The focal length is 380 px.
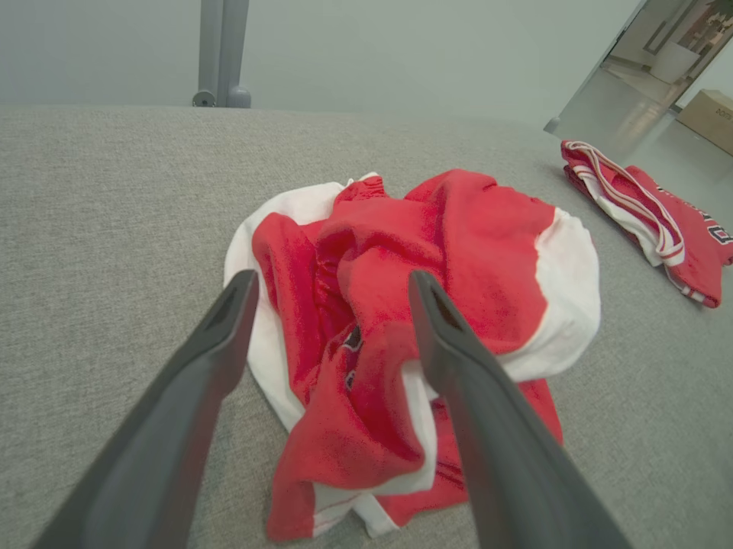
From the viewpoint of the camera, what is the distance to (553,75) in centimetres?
88.6

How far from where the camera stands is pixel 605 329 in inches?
10.50

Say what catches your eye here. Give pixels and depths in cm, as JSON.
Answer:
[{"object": "jersey", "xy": [652, 221], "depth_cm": 36.9}, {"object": "garment", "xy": [379, 290], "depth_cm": 12.9}]

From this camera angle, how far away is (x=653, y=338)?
11.21 inches

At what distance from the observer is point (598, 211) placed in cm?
39.6

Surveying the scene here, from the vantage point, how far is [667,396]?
0.25m

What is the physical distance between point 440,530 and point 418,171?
25.0 cm

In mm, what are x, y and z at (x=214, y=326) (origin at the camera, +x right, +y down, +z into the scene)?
(-35, 12, 83)

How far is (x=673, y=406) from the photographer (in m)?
0.25

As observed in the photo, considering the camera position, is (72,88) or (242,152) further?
(72,88)

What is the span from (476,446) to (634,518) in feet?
0.60

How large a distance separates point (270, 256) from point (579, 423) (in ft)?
0.60

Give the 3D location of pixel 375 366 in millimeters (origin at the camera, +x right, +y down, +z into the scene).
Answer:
(2, 26, 107)

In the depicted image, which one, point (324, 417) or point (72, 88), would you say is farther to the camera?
point (72, 88)

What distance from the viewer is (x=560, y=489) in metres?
0.06

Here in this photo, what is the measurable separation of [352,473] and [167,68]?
0.58 metres

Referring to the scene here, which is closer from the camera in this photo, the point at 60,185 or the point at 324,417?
the point at 324,417

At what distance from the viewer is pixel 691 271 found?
1.152ft
